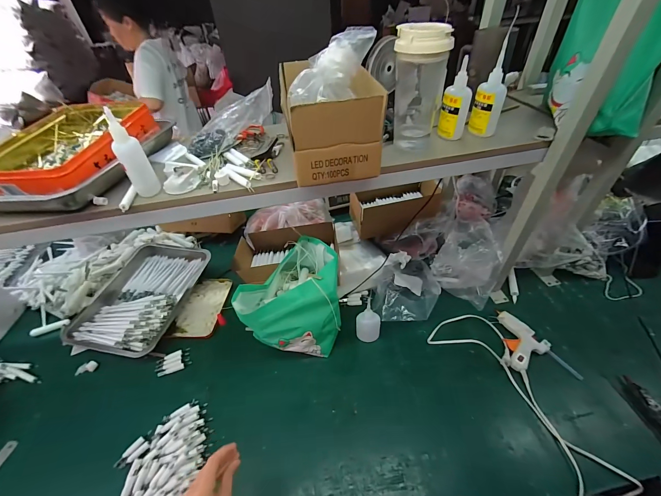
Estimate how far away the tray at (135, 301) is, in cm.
83.4
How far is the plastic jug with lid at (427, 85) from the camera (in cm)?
51.7
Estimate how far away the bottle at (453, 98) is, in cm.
53.8
